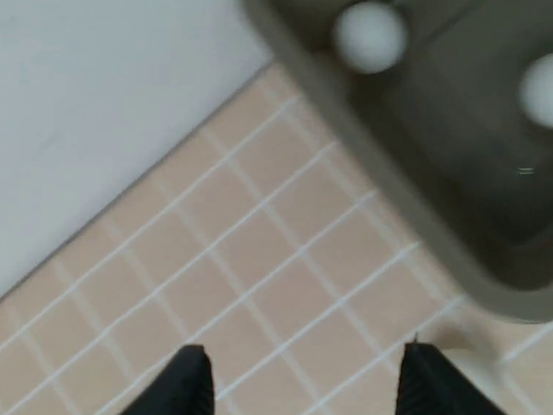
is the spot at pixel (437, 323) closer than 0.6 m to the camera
Yep
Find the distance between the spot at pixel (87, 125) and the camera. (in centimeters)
Roughly 37.1 cm
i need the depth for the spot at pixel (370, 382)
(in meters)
Roughly 0.381 m
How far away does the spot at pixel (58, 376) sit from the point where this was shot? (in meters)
Roughly 0.447 m
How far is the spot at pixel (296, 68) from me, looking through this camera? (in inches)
Roughly 13.0 in
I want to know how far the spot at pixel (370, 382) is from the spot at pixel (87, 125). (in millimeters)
Roughly 218 mm
